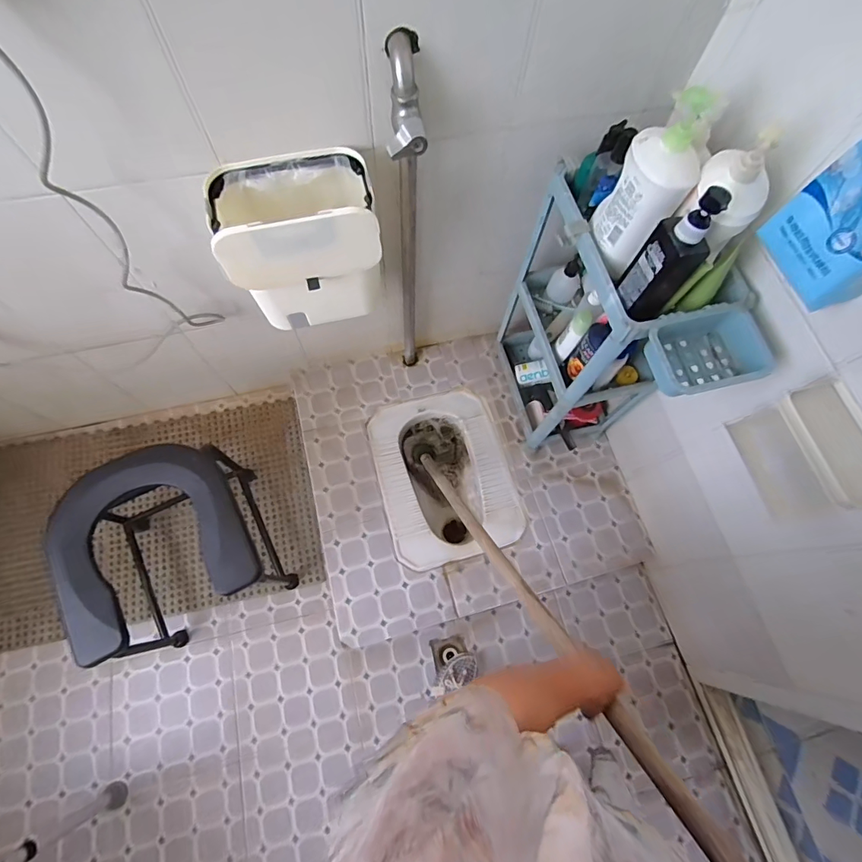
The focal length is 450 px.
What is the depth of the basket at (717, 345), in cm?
72.8
